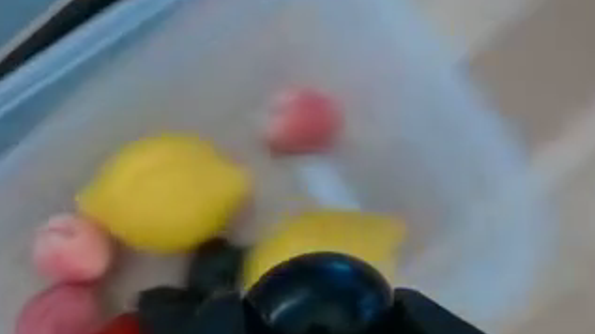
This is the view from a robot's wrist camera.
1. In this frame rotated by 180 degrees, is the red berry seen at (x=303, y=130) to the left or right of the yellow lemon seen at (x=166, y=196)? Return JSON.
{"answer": "left"}
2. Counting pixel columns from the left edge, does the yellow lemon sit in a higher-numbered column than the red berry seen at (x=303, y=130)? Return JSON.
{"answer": "no"}
